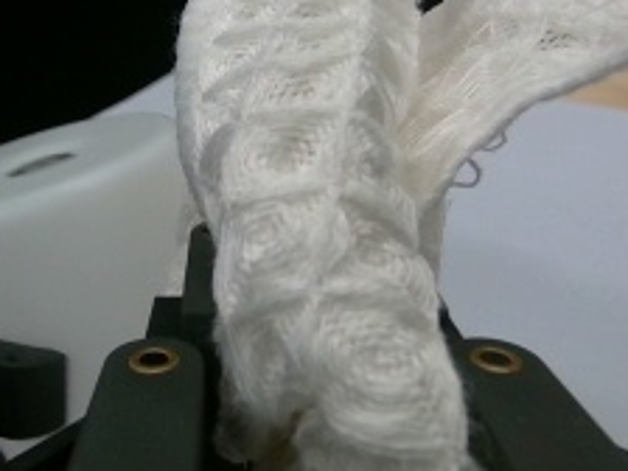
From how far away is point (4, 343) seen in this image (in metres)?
0.14

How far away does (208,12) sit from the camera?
8.5cm

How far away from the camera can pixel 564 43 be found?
94 mm

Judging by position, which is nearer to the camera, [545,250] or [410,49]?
[410,49]

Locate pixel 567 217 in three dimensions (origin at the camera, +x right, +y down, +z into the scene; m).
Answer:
(0.130, -0.009, 0.333)

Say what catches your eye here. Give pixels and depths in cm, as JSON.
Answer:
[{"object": "cloth", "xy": [321, 245], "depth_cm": 7.0}]

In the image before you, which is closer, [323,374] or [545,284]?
[323,374]

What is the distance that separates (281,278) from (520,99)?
0.05 meters

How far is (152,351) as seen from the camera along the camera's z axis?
2.99 inches

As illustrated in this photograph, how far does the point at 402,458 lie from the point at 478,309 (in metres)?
0.24

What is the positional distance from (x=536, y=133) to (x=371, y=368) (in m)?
0.37

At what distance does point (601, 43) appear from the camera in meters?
0.09

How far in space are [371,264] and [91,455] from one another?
0.04 meters

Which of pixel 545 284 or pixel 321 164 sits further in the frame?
pixel 545 284

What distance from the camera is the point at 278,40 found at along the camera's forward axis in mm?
82

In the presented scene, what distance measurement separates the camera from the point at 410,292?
71 millimetres

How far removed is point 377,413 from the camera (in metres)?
0.06

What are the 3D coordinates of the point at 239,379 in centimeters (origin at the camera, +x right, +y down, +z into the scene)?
(-0.9, 1.8, 7.4)
